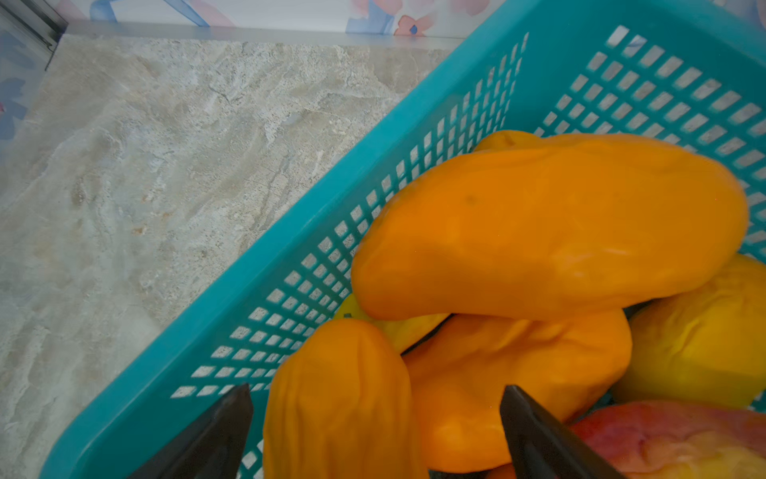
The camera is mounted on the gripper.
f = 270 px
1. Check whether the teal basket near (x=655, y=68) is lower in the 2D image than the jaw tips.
No.
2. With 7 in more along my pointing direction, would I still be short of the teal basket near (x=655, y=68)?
no
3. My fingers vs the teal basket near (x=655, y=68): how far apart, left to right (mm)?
It comes to 157 mm to the right.
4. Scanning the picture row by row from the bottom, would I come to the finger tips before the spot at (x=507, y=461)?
No.
